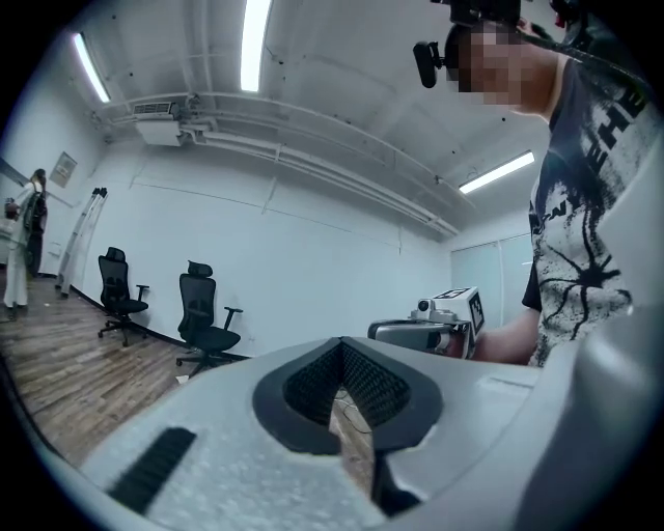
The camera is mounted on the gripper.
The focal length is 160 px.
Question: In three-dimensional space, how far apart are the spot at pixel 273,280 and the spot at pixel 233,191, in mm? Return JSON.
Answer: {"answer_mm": 1457}

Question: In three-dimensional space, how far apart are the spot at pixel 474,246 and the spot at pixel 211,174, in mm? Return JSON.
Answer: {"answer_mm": 4909}

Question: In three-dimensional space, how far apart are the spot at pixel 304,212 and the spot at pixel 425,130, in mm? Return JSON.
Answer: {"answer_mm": 2378}

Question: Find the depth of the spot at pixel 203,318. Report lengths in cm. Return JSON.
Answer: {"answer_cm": 140.2}

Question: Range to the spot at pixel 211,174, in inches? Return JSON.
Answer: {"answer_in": 72.8}

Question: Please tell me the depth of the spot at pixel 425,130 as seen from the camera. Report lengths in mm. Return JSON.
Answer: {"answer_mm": 1868}

